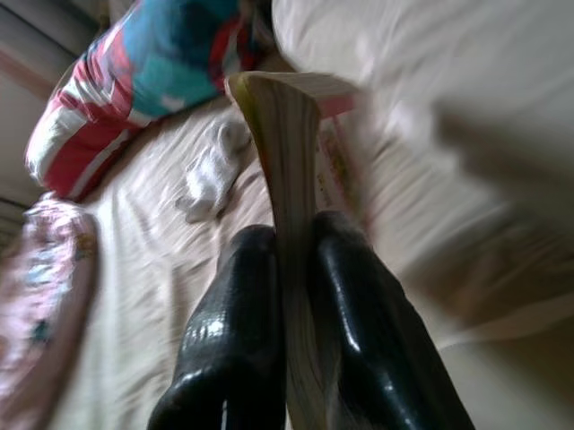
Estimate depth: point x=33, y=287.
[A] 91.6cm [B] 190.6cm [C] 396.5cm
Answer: [A]
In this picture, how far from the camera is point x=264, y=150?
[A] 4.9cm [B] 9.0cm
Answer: [B]
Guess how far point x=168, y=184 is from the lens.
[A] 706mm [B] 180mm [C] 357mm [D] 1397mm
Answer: [A]
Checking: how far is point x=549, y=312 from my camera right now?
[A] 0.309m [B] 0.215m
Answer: [B]
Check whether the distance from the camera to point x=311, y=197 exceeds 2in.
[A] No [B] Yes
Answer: [B]
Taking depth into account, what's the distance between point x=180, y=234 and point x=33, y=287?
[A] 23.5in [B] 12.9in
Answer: [A]
